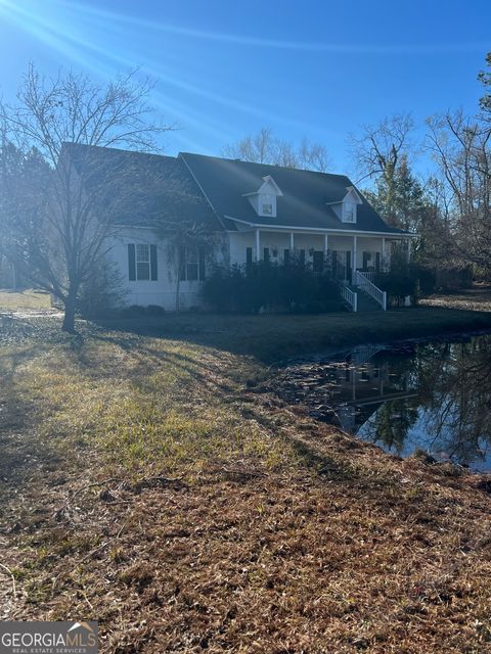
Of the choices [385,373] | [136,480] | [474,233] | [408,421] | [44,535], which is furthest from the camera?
[474,233]

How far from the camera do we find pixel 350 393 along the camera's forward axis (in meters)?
9.19

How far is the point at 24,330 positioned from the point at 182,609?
13521mm

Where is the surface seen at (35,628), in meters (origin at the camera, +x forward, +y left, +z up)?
(2.60, 1.11, -1.59)

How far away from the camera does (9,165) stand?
14547 mm

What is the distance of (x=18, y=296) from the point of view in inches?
1248

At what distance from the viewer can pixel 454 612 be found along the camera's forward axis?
269 cm

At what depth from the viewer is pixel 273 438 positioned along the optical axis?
18.8ft

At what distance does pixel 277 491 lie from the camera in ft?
13.9

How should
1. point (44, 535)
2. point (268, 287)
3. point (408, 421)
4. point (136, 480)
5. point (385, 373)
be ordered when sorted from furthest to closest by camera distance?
point (268, 287)
point (385, 373)
point (408, 421)
point (136, 480)
point (44, 535)

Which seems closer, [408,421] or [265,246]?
[408,421]

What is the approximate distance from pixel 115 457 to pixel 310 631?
2905 mm

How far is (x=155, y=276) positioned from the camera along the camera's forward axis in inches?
827

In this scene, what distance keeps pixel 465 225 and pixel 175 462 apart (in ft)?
81.9

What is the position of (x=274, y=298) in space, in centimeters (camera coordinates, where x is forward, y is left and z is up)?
(2153, -127, 123)

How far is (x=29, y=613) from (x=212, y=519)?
140cm

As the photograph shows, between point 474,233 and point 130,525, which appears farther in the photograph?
point 474,233

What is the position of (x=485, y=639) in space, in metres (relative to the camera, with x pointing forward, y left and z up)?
(2.49, -1.21, -1.58)

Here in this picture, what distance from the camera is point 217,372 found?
9.48 m

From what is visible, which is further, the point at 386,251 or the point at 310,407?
the point at 386,251

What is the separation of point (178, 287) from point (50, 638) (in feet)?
62.3

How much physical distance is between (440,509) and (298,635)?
200 cm

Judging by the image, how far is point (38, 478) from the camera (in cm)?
446
